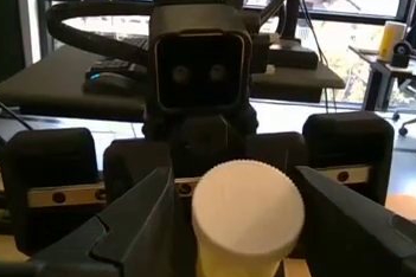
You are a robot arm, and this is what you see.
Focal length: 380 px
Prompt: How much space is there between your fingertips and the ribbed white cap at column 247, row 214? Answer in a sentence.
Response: The ribbed white cap at column 247, row 214 is located 1.0 inches from the end effector's fingertips.

